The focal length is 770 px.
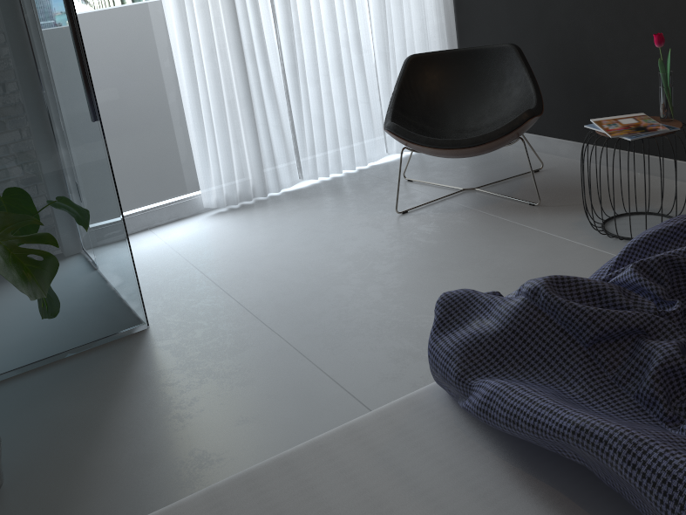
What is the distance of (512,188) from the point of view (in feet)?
13.0

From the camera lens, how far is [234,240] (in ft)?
12.5

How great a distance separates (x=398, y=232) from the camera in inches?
142

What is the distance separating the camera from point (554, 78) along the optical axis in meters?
4.19

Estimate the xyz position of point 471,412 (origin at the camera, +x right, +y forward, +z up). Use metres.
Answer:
(0.22, 1.36, -0.26)

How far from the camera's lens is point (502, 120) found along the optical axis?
3.90m

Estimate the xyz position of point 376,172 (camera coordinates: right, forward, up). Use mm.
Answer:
(202, 4562, 506)

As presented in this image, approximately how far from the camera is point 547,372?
1.36 meters

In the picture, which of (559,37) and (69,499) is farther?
(559,37)

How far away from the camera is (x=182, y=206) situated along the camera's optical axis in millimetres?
4234

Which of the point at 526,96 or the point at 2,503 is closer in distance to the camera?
the point at 2,503

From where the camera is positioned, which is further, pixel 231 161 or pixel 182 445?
pixel 231 161

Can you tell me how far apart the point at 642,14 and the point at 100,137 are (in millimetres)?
2539

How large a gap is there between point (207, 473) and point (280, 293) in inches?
43.7

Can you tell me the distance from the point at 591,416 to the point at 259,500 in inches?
22.1

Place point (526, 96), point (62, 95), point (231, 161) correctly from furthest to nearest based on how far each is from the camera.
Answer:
point (231, 161) → point (526, 96) → point (62, 95)

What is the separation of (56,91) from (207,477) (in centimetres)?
141

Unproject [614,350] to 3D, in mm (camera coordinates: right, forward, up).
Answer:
(460, 1346, -155)

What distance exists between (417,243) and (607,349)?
211 cm

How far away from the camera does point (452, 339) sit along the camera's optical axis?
148cm

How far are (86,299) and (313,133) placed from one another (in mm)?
1956

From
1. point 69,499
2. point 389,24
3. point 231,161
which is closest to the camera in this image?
point 69,499

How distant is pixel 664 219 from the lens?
3320 millimetres
